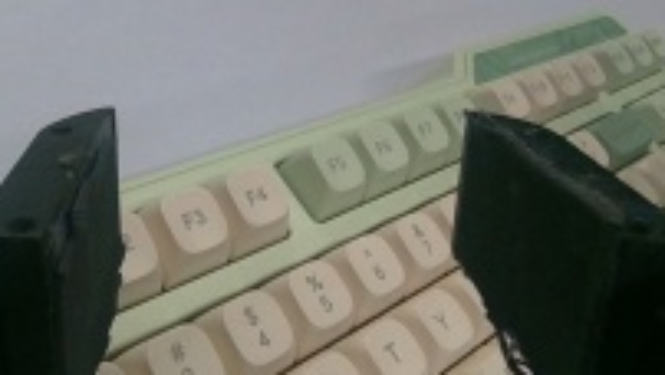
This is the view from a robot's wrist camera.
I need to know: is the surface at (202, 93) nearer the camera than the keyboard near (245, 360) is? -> No
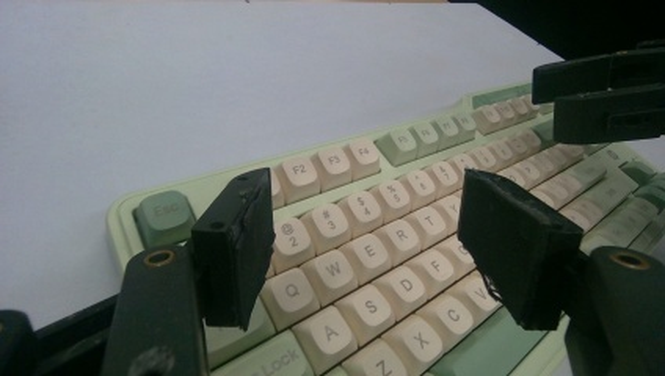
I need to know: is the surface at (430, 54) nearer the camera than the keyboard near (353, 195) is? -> No
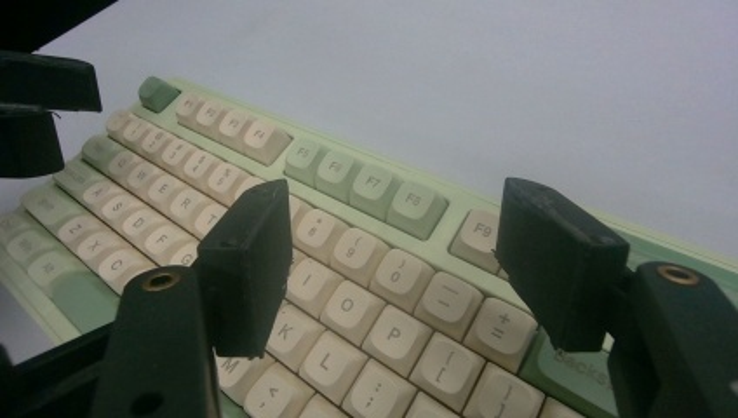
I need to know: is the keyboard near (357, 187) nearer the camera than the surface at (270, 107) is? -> Yes
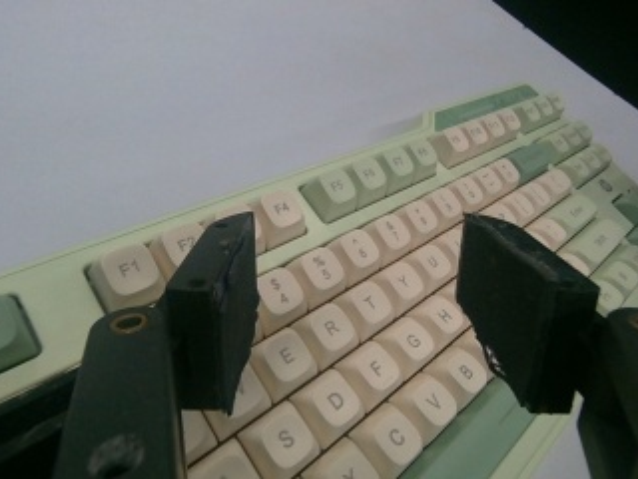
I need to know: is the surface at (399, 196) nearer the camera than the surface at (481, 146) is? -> Yes
